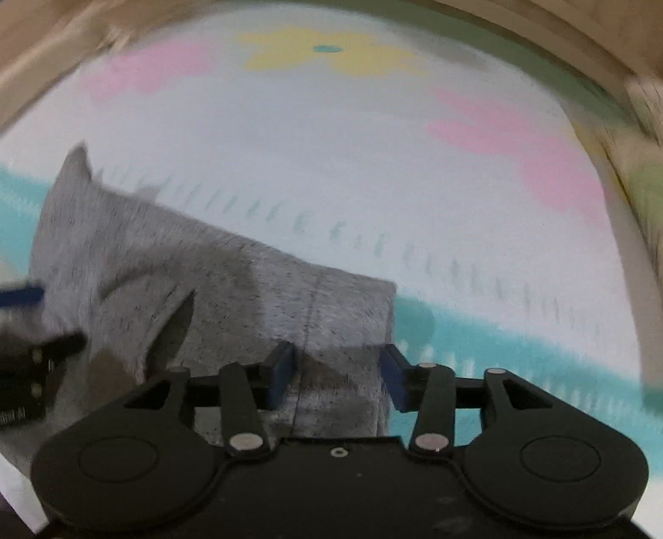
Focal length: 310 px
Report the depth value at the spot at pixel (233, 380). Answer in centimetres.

8.3

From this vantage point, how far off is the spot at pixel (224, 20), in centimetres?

50.9

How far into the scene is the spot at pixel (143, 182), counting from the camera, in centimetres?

26.6

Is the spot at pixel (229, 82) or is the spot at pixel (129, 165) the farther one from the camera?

spot at pixel (229, 82)

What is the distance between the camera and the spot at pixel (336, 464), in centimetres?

5.1

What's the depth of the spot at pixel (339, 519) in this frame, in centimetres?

3.7

